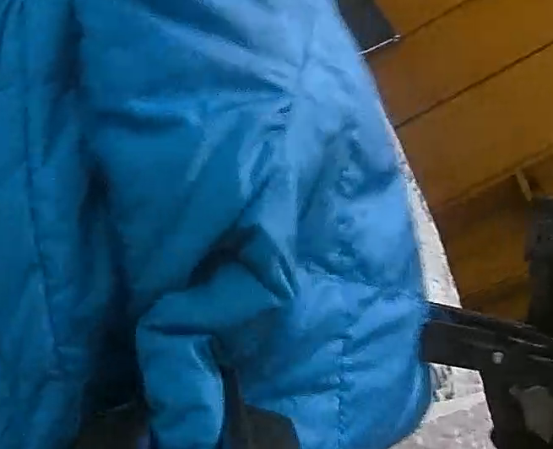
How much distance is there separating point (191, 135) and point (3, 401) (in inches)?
3.18

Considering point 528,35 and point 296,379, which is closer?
point 296,379

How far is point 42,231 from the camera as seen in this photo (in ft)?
0.370

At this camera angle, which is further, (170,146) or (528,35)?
(528,35)

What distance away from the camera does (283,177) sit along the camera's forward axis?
118mm

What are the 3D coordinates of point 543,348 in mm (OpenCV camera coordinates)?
(121, 52, 204)

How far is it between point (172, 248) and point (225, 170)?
0.021 meters

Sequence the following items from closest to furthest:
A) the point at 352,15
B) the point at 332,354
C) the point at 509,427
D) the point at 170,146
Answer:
the point at 170,146
the point at 332,354
the point at 509,427
the point at 352,15

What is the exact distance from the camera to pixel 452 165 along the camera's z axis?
1.844 m

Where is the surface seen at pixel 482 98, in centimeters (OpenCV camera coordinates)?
(80.1, -47.9, 182.9)

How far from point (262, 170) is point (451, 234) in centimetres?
204.9

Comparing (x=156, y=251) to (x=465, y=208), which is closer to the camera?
(x=156, y=251)

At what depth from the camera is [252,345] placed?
0.117 meters

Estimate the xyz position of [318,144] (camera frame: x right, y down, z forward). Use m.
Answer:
(0.011, -0.021, 0.135)

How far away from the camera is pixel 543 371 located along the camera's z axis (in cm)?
19.6

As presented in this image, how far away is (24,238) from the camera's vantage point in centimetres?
11.4

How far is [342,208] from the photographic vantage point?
0.144 metres

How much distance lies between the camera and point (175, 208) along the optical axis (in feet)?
0.360

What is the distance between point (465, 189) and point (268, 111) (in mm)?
1823

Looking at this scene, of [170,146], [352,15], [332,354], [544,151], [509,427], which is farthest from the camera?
[352,15]

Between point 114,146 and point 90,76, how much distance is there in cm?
1.9

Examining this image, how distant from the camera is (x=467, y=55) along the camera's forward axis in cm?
188.8
